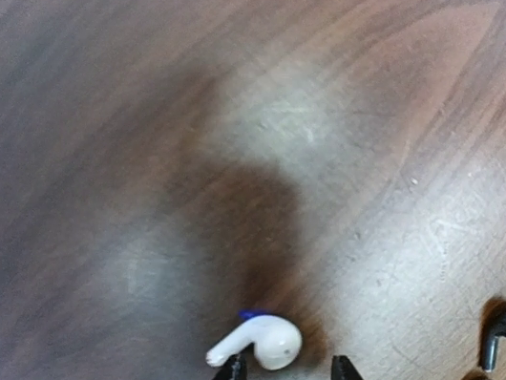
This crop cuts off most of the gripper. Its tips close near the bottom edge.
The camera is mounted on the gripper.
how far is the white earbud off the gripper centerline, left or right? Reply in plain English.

Relative to the jaws, the side-to-side position of the white earbud is 0.2 inches left.

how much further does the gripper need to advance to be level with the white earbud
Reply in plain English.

The forward distance from the fingertips along the gripper's axis to the white earbud is 0.4 inches.

